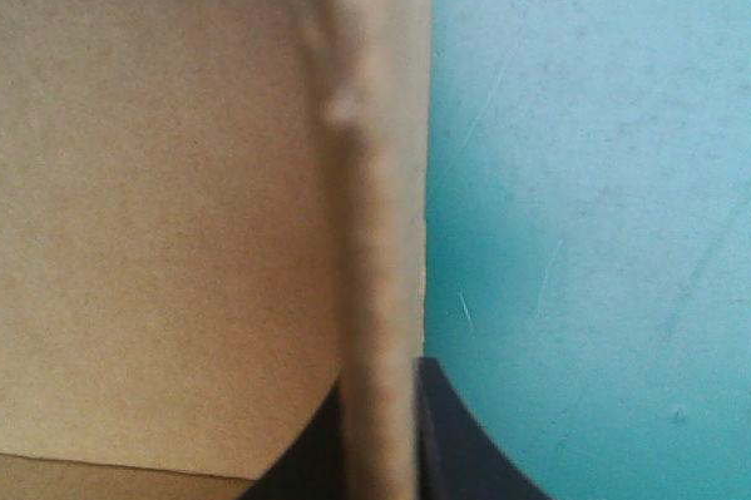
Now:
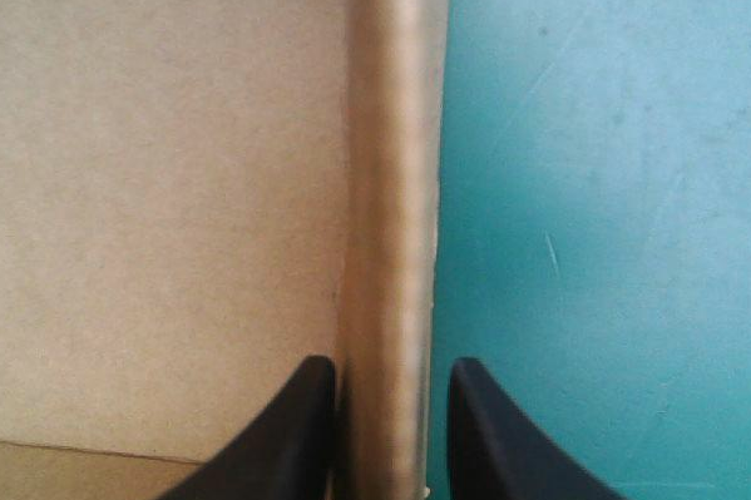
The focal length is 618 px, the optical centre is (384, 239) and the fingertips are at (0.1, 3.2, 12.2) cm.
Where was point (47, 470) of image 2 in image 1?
[53, 486]
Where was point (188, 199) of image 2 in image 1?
[167, 239]
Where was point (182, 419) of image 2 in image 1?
[182, 437]
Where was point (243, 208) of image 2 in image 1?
[225, 247]
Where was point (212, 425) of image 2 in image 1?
[212, 443]
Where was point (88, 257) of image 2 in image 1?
[70, 294]
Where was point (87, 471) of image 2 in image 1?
[95, 484]
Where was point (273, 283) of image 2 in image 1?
[261, 318]
